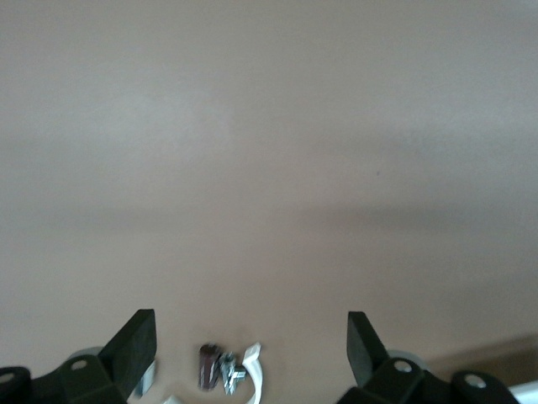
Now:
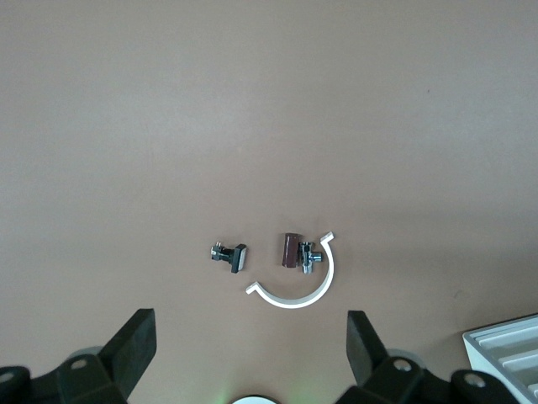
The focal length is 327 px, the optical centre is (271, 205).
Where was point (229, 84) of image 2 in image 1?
[116, 164]
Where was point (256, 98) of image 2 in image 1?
[153, 182]
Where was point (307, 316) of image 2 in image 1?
out of view
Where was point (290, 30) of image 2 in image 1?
[192, 93]
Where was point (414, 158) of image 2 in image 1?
[361, 257]
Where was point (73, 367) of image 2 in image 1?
on the gripper
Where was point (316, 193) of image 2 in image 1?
[238, 298]
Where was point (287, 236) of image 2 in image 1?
[202, 352]
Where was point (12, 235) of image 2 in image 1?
out of view
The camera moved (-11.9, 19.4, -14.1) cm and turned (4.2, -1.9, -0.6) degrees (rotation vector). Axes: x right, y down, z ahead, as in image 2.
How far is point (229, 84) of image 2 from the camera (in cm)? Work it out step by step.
Same point in image 1: (116, 164)
Lens distortion: small
Corrected for the turn = (116, 164) rotated by (-4.2, 1.9, 0.6) degrees = (130, 187)
Disparity in y = 187 - 84 = 103 px
Pixels from centre = 187 - 205 = -18 px
Depth = (focal length * move down - pixels from centre * move ahead) / disparity = (327 * 19.4 - (-18) * (-14.1)) / 103 = (6343.8 - 253.8) / 103 = 6090 / 103 = 59.1 cm
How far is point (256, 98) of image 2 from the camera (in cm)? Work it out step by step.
Same point in image 1: (153, 182)
Lens distortion: small
Corrected for the turn = (153, 182) rotated by (-4.2, 1.9, 0.6) degrees = (166, 205)
Disparity in y = 205 - 98 = 107 px
Pixels from centre = 205 - 205 = 0 px
Depth = (focal length * move down - pixels from centre * move ahead) / disparity = (327 * 19.4 - 0 * (-14.1)) / 107 = (6343.8 - 0) / 107 = 6343.8 / 107 = 59.3 cm
